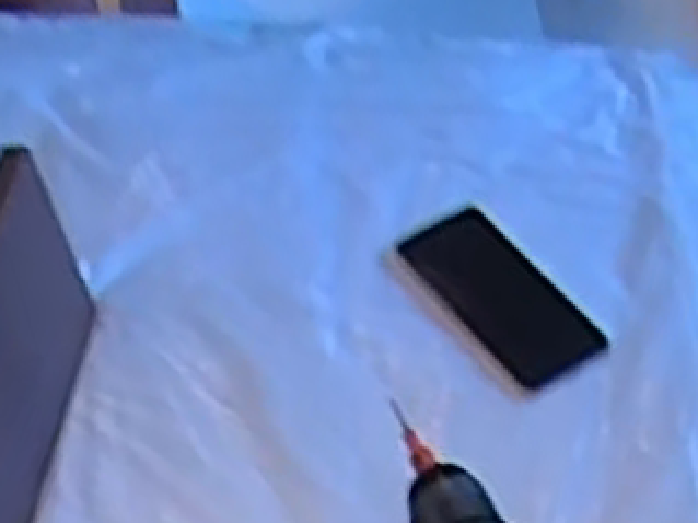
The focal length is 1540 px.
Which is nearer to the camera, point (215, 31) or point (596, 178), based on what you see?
point (596, 178)

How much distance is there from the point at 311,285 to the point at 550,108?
26.6 cm

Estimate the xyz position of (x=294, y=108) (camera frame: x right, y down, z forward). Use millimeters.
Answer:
(-42, -119, 1192)

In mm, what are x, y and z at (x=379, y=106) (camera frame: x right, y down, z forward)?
(24, -122, 1201)

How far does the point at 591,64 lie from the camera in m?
1.231

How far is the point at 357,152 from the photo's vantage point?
3.833 ft

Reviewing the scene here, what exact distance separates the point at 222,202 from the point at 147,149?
0.070 m

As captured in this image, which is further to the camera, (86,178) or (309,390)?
(86,178)

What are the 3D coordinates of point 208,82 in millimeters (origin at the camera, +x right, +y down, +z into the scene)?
(-110, -141, 1208)

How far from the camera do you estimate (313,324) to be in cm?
106.7

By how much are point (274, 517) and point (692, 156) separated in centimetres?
43.9

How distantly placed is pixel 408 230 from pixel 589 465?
225mm

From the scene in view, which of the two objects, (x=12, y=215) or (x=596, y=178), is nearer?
(x=12, y=215)

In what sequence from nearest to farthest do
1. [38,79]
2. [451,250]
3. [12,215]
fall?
[12,215] < [451,250] < [38,79]

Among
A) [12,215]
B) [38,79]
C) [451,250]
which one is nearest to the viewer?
[12,215]

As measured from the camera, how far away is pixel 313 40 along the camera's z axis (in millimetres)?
1253

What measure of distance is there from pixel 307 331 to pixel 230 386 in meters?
0.068

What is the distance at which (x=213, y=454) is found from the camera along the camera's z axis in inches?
39.47

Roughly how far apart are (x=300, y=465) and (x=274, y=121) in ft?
0.991

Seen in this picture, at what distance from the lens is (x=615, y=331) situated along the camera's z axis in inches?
41.71

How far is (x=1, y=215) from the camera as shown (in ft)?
3.193

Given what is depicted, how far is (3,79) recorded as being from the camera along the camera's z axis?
48.07 inches

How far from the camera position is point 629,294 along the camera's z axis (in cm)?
108.3
